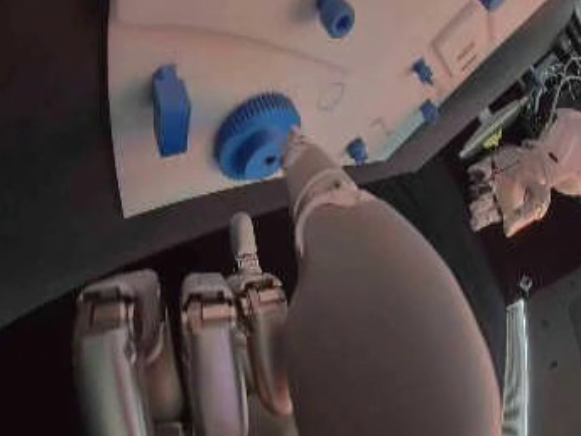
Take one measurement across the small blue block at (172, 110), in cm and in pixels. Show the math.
Actual span ≈ 3.3 cm
Edges: (168, 64), (176, 154)
Apparent span = √((176 − 168)² + (154 − 64)²) = 90 px
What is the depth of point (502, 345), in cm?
147.7
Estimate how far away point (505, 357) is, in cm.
145.3
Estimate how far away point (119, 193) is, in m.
0.115
